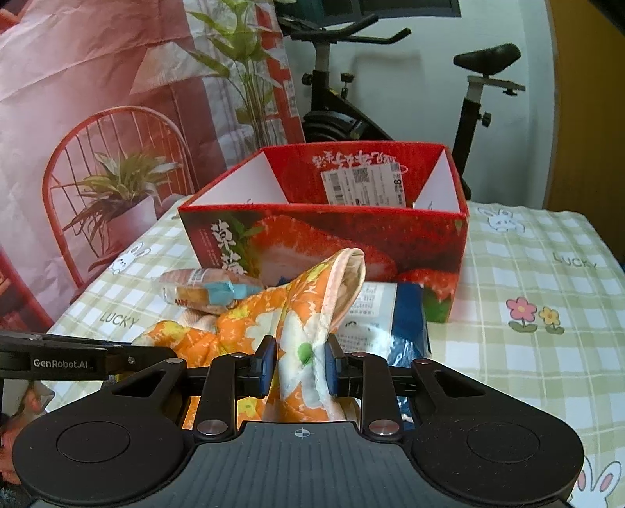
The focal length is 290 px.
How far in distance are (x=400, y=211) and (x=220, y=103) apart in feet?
2.454

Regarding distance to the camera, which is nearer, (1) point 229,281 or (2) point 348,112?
(1) point 229,281

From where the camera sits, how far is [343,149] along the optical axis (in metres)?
0.419

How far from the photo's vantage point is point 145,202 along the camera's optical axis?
25.32 inches

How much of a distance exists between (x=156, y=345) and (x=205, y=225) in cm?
16.1

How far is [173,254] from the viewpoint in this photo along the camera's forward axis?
0.496m

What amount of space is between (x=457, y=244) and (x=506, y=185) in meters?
1.190

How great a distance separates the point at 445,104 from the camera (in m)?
0.972

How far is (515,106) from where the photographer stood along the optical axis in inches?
31.03

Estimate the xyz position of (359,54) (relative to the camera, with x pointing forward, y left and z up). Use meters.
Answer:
(1.030, -0.277, 0.996)

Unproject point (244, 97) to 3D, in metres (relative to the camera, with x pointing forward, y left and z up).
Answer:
(0.789, 0.169, 0.552)

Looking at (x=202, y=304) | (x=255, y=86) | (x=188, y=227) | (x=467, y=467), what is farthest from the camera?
(x=255, y=86)

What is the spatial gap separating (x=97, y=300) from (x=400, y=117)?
1.307 metres

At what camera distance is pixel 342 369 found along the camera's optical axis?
9.4cm

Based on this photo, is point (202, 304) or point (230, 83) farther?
point (230, 83)

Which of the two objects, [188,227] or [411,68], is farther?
[411,68]

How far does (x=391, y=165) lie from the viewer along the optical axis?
40.5cm

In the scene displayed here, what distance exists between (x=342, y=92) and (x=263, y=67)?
0.326 meters

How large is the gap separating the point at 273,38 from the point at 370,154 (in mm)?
765

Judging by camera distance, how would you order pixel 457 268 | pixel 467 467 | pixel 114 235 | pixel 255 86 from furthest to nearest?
pixel 255 86 > pixel 114 235 > pixel 457 268 > pixel 467 467

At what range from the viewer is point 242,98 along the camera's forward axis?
0.785 meters

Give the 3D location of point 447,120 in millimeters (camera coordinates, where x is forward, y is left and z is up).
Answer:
(1010, -640, 654)

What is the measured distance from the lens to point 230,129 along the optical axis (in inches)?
31.13
